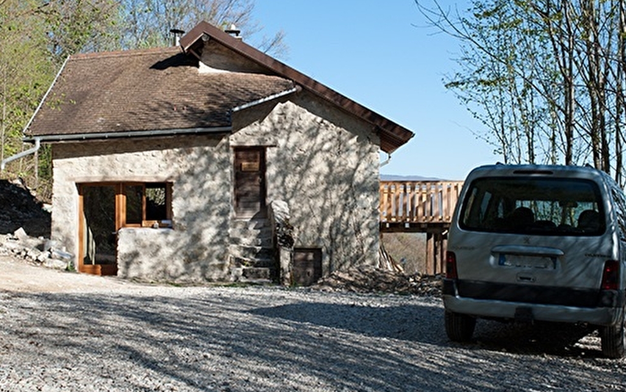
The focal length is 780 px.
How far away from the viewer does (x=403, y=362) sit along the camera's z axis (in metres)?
7.56

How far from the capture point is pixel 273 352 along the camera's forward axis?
7828 mm

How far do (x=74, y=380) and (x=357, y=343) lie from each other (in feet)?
10.3

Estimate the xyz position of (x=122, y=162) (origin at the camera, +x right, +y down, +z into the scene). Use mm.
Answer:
(-4827, -861, 19970)

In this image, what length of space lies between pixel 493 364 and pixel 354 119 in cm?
1354

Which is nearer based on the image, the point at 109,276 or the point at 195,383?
the point at 195,383

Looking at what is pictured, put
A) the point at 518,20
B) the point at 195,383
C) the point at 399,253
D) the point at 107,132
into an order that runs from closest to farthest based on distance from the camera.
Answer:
the point at 195,383, the point at 518,20, the point at 107,132, the point at 399,253

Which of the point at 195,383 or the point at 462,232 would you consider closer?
the point at 195,383

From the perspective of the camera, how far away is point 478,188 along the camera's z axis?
8497 mm

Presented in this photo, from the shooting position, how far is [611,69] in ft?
44.6

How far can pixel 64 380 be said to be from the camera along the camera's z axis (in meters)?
6.55

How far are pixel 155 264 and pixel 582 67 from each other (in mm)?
11122

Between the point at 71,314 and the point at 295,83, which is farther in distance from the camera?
the point at 295,83

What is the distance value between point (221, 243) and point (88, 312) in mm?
9834

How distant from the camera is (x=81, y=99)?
21.6 meters

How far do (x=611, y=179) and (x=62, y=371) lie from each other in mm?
6157

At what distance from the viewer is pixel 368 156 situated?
68.0 feet

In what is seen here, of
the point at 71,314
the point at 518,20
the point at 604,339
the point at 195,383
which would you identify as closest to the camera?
the point at 195,383

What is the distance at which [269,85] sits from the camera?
20.9 m

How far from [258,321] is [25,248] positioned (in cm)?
1075

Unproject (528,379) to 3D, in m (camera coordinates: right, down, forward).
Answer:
(1.96, 1.66, 7.10)

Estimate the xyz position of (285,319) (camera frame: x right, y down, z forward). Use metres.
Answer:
(-0.36, 1.59, 10.10)

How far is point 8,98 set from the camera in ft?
37.2
